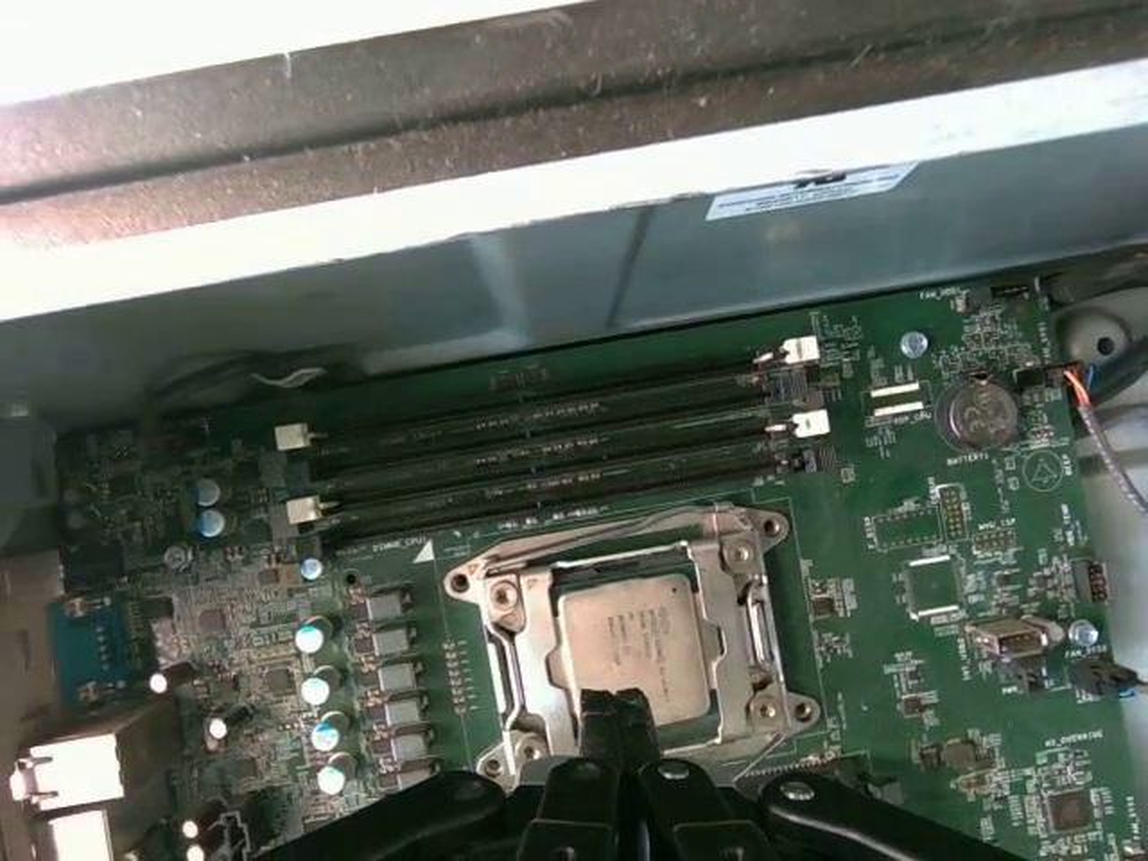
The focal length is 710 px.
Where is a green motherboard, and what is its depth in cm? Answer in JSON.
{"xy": [336, 555], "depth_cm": 20.9}
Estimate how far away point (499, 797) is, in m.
0.11
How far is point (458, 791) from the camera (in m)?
0.11
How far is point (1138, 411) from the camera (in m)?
0.23
